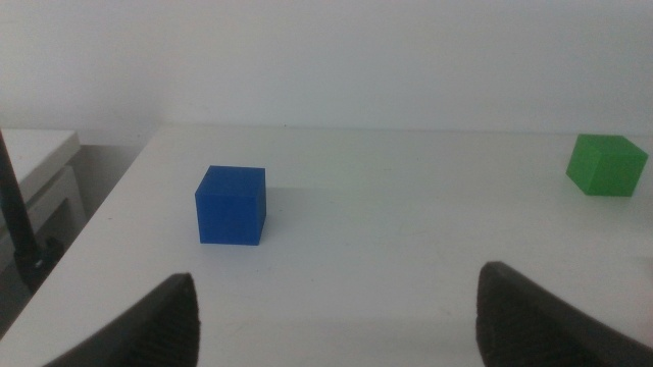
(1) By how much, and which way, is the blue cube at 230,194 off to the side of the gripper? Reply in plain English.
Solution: Estimate: 8 centimetres left.
